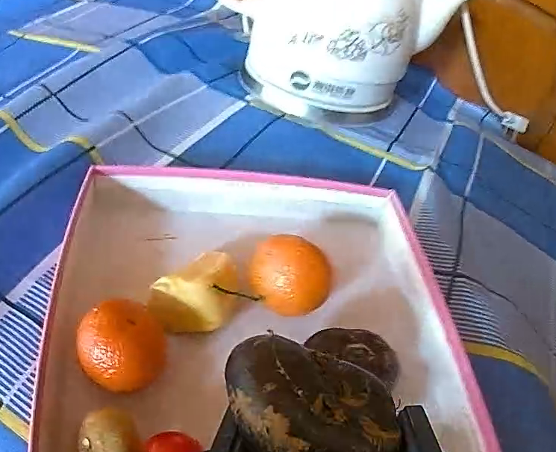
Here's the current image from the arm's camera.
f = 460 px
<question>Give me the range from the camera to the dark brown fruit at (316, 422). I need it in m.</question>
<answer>About 0.090 meters.</answer>
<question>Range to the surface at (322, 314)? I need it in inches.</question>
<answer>That's 9.3 inches.</answer>
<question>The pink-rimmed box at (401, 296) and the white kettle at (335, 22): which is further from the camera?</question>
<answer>I think the white kettle.</answer>
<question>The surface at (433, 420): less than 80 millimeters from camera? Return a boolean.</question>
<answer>False</answer>
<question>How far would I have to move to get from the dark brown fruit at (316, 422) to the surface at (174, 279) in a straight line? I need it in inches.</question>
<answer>Close to 4.8 inches.</answer>
